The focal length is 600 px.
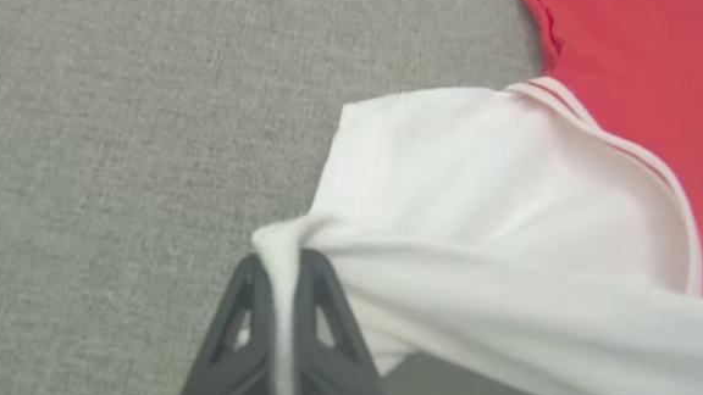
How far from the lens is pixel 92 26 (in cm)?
20.1

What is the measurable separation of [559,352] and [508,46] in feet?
0.463

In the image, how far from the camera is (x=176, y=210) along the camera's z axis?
0.535 feet

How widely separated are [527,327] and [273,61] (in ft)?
0.417

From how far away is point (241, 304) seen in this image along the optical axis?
90 millimetres

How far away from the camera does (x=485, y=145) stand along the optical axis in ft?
0.563

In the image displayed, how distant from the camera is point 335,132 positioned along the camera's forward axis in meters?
0.187

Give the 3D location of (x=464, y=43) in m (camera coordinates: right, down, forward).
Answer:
(0.041, -0.057, 0.225)

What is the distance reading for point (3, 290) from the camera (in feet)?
0.468

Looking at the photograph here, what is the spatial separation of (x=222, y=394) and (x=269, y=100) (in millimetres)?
134

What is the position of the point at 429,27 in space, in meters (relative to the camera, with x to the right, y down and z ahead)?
(0.028, -0.063, 0.228)

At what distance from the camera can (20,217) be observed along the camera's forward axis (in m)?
0.154

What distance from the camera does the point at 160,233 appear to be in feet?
0.520

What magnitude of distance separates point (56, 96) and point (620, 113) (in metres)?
0.186

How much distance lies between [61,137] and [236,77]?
2.27 inches

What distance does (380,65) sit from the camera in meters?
0.210

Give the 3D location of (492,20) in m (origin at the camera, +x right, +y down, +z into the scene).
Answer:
(0.054, -0.069, 0.237)

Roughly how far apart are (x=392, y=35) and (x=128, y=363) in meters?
0.146
